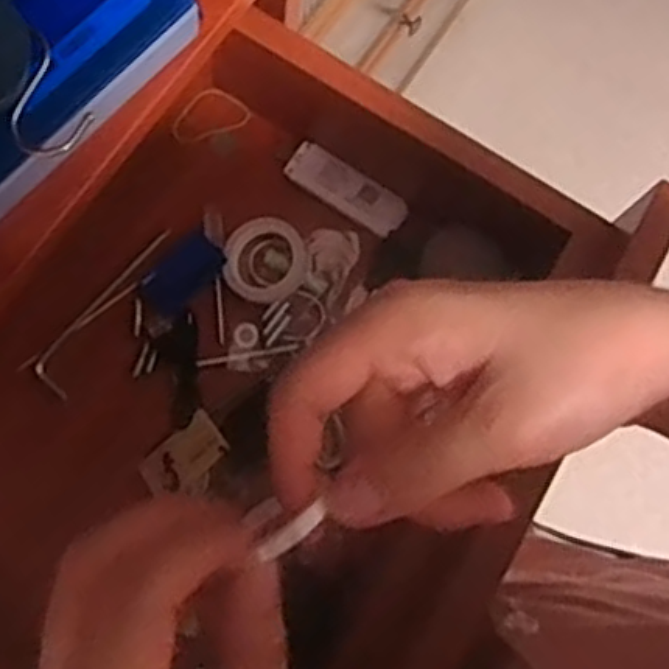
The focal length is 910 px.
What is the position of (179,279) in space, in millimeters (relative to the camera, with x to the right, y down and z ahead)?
(-94, -35, 551)

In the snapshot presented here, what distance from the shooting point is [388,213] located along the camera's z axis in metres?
0.571

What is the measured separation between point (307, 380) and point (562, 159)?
1369 millimetres

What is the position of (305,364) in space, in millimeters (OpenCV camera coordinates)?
(-9, 8, 279)

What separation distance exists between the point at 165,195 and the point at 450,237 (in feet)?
0.592

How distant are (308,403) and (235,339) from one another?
27.4 cm

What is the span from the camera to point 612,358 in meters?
0.270

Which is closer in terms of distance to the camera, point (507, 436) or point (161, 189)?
point (507, 436)

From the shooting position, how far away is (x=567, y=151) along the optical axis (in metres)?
1.548

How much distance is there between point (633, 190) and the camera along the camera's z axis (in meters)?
1.616

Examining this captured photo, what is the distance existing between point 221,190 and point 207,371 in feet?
0.380

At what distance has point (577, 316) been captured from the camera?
0.272 meters

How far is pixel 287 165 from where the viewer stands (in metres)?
0.572

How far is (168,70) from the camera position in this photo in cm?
41.7

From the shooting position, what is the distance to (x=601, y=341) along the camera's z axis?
0.271m

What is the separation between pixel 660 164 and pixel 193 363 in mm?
1296

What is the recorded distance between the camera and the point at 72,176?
0.402 metres

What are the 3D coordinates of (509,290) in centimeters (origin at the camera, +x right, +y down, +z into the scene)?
(5.2, -1.5, 27.9)

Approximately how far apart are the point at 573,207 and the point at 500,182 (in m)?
0.041
